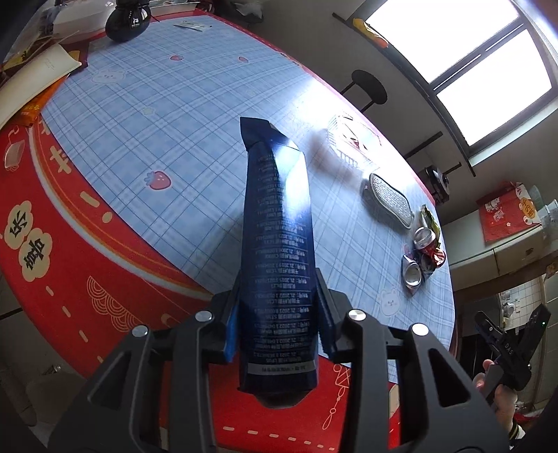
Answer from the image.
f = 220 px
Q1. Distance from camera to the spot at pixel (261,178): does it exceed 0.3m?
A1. no

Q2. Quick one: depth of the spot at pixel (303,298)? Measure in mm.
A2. 93

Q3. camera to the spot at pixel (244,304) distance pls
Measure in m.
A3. 0.092

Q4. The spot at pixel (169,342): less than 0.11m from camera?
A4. yes

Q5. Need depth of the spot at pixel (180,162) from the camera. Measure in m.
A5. 0.230

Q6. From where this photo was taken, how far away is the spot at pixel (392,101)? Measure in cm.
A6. 109.9

